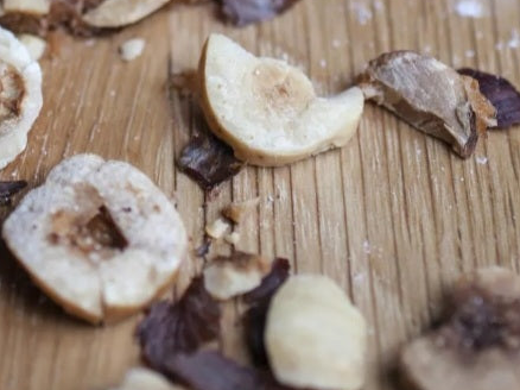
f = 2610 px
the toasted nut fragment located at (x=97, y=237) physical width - 14 mm
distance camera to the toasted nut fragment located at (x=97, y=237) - 211 mm
